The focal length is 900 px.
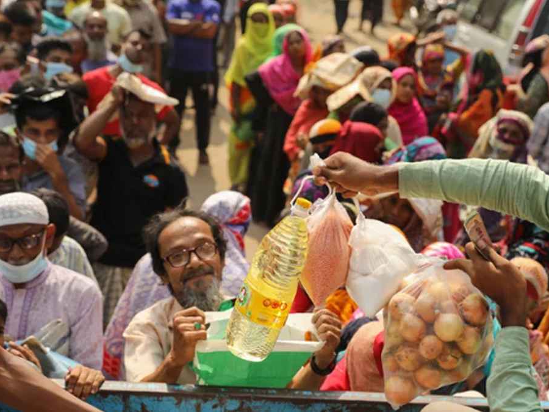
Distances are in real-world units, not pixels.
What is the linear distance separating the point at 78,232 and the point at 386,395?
2547 mm

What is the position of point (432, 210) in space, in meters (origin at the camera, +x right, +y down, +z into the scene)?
(0.81, 0.03, 4.58)

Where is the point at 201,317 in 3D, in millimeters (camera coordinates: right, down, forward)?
(-228, 348, 2811)

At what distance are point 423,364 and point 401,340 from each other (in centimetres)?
9

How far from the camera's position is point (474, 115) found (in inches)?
310

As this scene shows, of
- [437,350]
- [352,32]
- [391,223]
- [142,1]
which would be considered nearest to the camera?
[437,350]

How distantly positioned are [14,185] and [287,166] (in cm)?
357

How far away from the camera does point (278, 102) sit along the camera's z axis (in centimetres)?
780

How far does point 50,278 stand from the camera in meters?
3.79

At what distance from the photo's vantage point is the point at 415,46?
8712mm

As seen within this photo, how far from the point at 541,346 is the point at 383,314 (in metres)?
1.65

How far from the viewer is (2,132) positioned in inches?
179

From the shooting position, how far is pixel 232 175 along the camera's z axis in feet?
27.9

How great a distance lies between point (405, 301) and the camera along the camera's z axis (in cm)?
232

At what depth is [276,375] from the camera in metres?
2.77

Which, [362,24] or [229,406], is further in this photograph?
[362,24]

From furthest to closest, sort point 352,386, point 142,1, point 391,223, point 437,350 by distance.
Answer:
point 142,1 → point 391,223 → point 352,386 → point 437,350

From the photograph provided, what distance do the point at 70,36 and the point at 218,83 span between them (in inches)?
141

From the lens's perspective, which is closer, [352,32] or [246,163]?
[246,163]

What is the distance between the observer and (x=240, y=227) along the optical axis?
4662mm

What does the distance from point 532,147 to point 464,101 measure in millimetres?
1346

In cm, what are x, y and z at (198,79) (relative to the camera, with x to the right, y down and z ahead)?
(-80, -134, 945)
